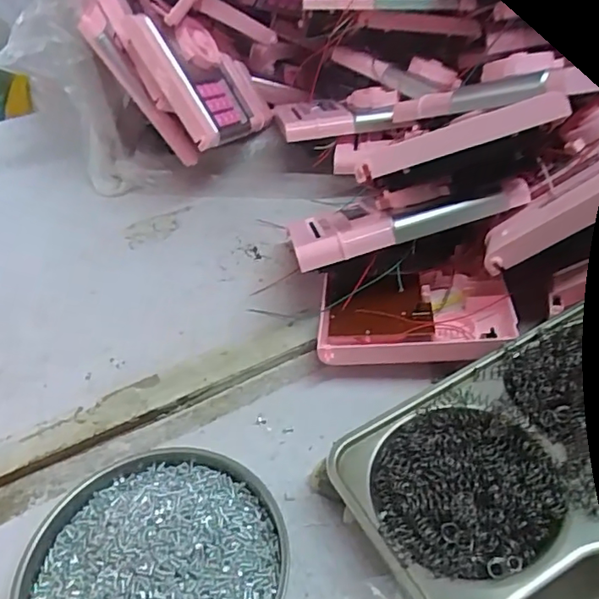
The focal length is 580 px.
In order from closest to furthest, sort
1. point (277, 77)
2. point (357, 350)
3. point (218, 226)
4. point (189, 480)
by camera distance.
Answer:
point (189, 480), point (357, 350), point (218, 226), point (277, 77)

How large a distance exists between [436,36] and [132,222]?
0.36 metres

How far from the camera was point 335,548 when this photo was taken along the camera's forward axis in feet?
1.05

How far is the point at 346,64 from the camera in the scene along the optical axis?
60.9 centimetres

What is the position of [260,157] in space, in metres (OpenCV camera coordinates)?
(-0.043, -0.154, 0.631)

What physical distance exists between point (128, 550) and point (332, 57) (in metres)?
0.50

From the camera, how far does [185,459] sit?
35.0cm

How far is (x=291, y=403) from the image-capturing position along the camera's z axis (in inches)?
15.74

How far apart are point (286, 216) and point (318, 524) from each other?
31.2 cm

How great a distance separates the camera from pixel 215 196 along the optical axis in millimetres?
607

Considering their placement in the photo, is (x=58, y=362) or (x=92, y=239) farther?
(x=92, y=239)

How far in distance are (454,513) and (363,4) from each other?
460mm

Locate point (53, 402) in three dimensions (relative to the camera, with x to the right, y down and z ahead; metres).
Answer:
(-0.171, 0.072, 0.405)

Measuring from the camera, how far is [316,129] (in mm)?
562

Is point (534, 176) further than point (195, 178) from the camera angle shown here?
No

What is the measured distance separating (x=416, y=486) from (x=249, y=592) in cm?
10.1

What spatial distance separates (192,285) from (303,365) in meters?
0.13

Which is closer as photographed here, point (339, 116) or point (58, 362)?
point (58, 362)

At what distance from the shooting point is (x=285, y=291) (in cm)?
47.7

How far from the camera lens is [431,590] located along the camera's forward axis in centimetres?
26.9

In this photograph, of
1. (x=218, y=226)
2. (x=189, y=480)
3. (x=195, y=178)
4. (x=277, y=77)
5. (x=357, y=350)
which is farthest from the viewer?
(x=277, y=77)

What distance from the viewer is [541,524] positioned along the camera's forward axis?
286 millimetres

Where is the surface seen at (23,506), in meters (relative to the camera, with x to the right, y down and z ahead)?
(-0.169, 0.126, 0.355)
